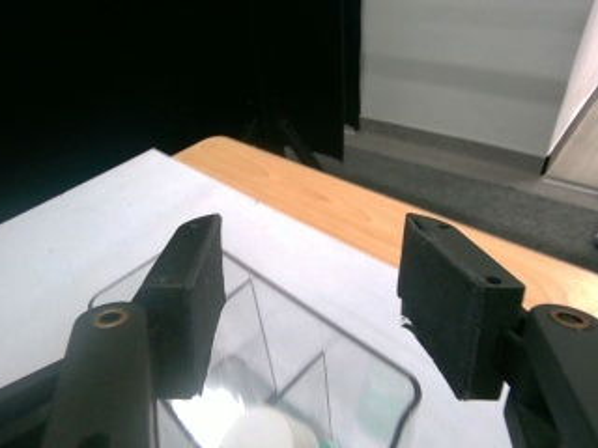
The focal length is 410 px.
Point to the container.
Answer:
[320,372]

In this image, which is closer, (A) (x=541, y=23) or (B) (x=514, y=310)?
(B) (x=514, y=310)

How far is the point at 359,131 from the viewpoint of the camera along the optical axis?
194.1 centimetres

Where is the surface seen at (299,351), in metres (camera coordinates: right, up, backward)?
(0.000, -0.083, -0.262)

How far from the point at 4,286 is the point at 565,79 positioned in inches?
62.40

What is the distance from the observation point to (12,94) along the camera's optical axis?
0.770m

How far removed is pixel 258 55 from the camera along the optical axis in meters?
1.265

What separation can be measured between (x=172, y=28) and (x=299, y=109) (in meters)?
0.503

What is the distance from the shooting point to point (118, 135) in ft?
3.243

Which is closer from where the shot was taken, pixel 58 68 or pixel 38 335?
pixel 38 335

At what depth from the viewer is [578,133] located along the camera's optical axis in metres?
1.724

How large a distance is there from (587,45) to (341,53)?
32.13 inches

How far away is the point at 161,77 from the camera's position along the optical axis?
103.7cm

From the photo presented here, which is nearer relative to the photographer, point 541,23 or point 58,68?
point 58,68

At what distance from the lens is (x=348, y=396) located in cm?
23.6

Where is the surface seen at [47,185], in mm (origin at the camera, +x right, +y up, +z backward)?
(-571, 87, -885)

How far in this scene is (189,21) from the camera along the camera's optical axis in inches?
41.35

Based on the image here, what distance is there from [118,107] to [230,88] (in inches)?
15.45
